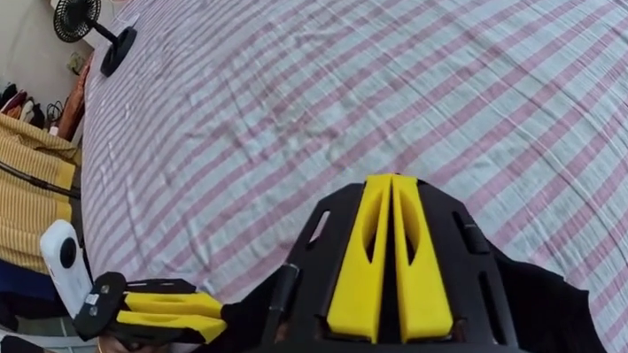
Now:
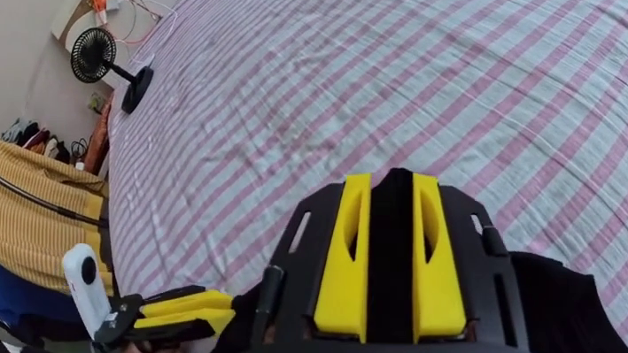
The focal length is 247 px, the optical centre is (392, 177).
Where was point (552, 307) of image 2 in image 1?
[550, 318]
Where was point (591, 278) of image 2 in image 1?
[586, 293]
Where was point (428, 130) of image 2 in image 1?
[440, 130]
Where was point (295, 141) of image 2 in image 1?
[292, 125]
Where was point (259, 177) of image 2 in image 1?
[250, 160]
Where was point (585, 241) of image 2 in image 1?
[581, 257]
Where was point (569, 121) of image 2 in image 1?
[577, 140]
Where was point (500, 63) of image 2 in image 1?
[516, 70]
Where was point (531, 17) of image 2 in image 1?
[550, 28]
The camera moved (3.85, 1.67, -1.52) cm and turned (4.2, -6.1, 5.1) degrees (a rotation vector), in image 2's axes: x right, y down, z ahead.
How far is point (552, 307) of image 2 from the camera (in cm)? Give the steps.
Match in image 1: (550, 318)
Lens distortion: too large to triangulate
Depth ≈ 16.7 cm
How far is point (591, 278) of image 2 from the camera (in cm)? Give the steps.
Match in image 1: (586, 293)
Lens distortion: too large to triangulate
Depth ≈ 15.8 cm
